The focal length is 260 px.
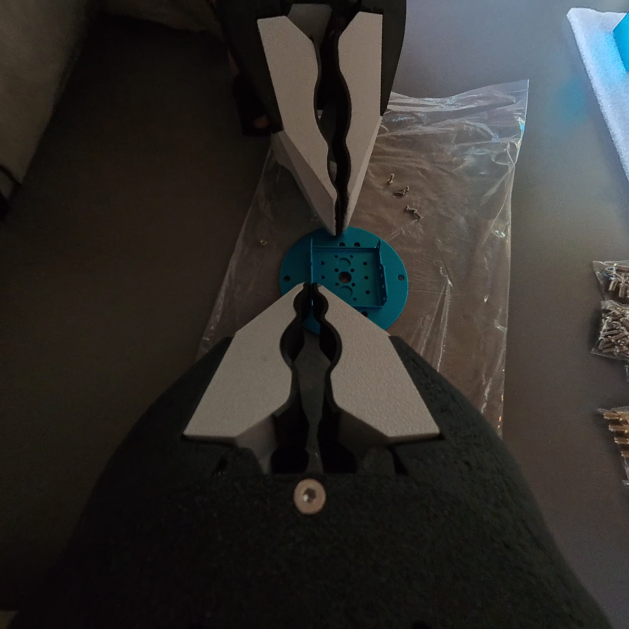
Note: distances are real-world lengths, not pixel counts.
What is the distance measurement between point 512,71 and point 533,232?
0.542ft

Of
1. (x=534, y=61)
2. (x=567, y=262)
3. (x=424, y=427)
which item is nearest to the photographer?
(x=424, y=427)

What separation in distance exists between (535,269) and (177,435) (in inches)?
8.76

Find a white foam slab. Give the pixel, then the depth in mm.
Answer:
[599,68], 234 mm

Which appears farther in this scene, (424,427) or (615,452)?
(615,452)

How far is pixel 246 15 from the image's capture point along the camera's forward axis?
11.2cm

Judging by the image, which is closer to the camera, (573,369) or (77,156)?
(573,369)

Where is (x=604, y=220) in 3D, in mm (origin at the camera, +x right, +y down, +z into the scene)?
(210, -68, 191)

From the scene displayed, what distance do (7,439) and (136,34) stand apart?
317 millimetres

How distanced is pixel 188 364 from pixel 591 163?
32.7 centimetres

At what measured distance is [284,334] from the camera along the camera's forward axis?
0.097 metres

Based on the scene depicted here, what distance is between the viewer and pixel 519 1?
26.3 centimetres

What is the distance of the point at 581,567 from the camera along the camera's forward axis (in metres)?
0.129

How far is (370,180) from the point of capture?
0.192m

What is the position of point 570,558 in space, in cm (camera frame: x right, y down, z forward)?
(12.6, 12.0, 13.0)

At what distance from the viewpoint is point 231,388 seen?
76 mm

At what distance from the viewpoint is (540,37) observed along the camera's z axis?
24.8cm

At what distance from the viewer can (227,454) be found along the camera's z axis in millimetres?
60
